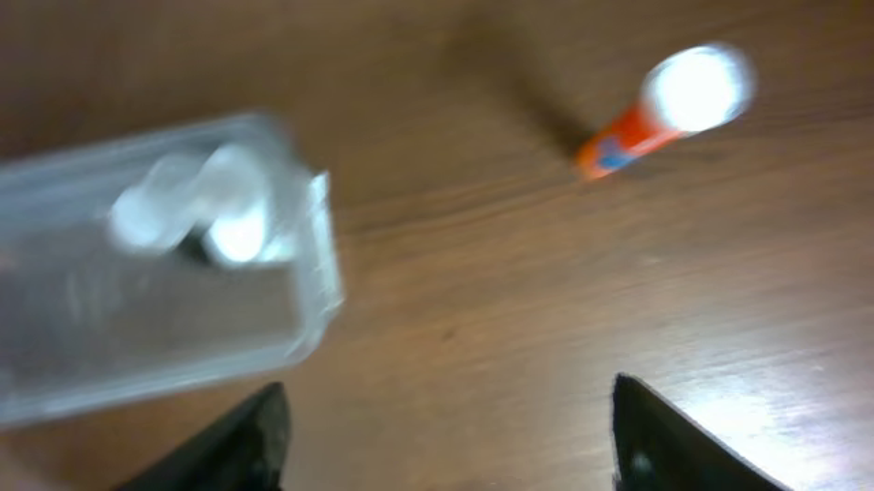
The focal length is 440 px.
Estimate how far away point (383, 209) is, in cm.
32.5
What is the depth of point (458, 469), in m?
0.320
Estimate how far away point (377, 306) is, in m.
0.324
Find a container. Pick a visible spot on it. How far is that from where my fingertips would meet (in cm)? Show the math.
Where the fingertips would meet: pixel (432, 406), depth ~ 9.5 cm
Container: pixel (146, 314), depth ~ 33.2 cm
Forward = object depth - fingertip depth = 33.2 - 9.5 = 23.7 cm
Right of the fingertips ~ -21.6 cm
Down from the fingertips ~ 1.8 cm
Distance = sqrt(forward**2 + right**2 + down**2) = sqrt(23.7**2 + (-21.6)**2 + 1.8**2) = 32.1 cm
